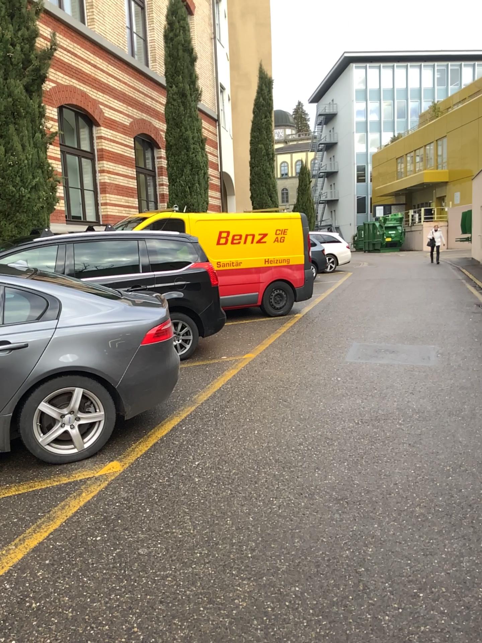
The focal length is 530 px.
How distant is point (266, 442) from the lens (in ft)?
13.1

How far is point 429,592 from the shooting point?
2293 millimetres

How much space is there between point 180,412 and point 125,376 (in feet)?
3.13

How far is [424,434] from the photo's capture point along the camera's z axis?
13.0 feet

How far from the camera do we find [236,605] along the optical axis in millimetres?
2256

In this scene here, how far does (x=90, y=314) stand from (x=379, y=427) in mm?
2396

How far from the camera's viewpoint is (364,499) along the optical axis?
121 inches

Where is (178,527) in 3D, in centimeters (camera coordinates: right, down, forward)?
(-33, 114, 286)

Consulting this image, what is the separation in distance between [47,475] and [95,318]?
112 cm

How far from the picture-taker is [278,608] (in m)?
2.23

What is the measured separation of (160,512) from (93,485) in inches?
23.8

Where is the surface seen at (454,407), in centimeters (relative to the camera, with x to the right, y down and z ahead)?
(179, 77, 445)

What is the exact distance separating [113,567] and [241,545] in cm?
63

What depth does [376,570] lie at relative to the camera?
2.45 metres

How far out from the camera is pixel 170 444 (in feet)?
13.1

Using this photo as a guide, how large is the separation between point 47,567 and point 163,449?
55.4 inches

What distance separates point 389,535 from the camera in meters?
2.72

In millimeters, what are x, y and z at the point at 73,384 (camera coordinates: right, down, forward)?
(-1156, 483, 3682)
